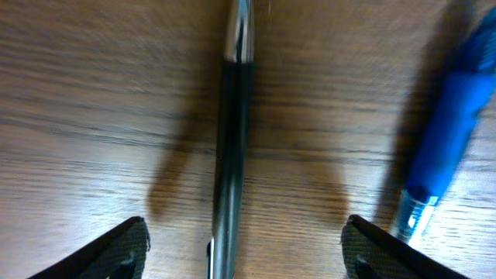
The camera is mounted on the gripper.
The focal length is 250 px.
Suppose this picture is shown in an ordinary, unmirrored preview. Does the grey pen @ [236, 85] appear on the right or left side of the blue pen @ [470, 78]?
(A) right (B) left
B
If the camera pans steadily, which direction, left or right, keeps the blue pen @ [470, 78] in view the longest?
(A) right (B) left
A
